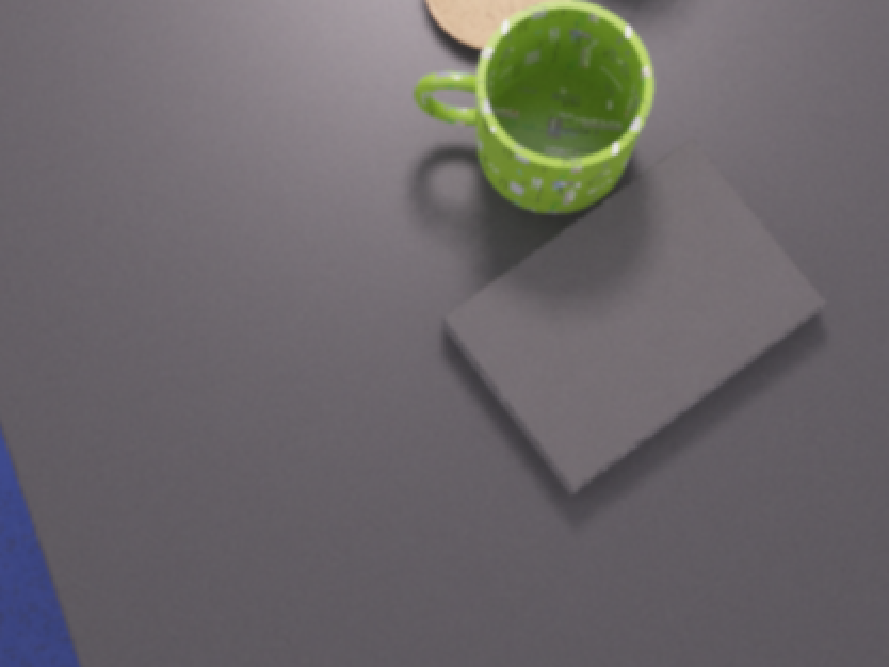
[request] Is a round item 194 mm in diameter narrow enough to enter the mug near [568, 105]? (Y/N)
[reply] N
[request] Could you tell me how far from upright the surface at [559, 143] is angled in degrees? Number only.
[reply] 90
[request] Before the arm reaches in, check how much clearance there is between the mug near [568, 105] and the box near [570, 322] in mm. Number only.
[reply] 6
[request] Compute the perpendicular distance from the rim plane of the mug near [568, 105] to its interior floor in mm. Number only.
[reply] 100
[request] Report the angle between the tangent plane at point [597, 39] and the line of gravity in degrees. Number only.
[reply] 1
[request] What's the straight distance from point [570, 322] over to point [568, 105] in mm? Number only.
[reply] 143
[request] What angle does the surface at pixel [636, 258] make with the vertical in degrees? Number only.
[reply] 90
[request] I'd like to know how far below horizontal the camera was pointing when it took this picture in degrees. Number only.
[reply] 78
